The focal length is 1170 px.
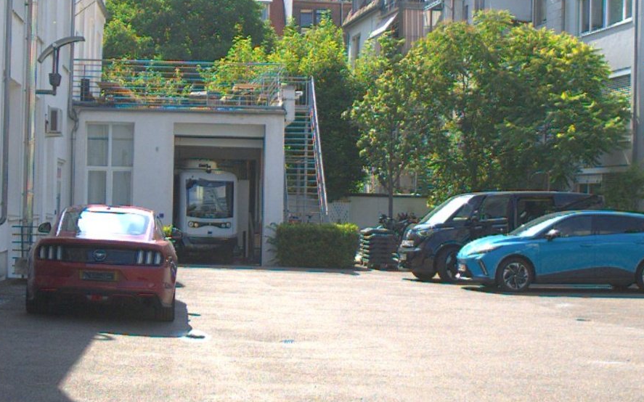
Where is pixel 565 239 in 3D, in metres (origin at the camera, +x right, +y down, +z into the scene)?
(4.61, 0.68, 22.85)

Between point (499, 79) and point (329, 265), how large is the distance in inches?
427

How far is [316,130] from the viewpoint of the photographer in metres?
38.4

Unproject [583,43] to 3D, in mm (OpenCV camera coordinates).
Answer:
(9350, -5423, 43108)

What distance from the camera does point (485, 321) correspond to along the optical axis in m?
16.3

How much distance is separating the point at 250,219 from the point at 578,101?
36.5 feet

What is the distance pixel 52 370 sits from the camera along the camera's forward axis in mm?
9988

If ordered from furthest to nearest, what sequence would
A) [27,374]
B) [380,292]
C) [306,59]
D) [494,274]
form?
[306,59]
[494,274]
[380,292]
[27,374]

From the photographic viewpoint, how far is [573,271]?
22.9 m

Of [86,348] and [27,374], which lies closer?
[27,374]

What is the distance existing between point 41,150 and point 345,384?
1618 centimetres

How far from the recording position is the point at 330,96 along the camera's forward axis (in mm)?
42717

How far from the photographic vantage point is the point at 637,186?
3609 cm

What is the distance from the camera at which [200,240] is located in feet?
107

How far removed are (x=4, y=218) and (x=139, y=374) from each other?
10323 millimetres

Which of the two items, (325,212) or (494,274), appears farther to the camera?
(325,212)

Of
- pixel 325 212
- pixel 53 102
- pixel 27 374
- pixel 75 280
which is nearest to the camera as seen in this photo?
pixel 27 374

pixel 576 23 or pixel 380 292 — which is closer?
pixel 380 292

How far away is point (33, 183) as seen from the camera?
2184 centimetres

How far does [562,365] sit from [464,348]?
1.40m

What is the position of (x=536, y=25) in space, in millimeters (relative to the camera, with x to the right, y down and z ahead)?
(8314, -6543, 46560)

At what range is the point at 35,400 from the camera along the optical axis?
8410 millimetres

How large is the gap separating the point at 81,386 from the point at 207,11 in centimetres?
5331
